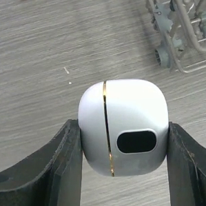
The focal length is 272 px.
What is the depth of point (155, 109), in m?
0.12
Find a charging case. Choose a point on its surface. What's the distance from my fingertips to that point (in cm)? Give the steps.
Where the fingertips would meet: at (126, 126), depth ≈ 14.9 cm
Charging case: at (125, 116), depth ≈ 12.3 cm
Forward = object depth - fingertip depth = 12.3 - 14.9 = -2.6 cm
Right of the fingertips ≈ 0.0 cm
Down from the fingertips ≈ -0.8 cm
Straight-line distance = sqrt(forward^2 + right^2 + down^2) = sqrt((-2.6)^2 + 0.0^2 + (-0.8)^2) = 2.7 cm
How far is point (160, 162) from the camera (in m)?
0.14
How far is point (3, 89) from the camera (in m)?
0.35
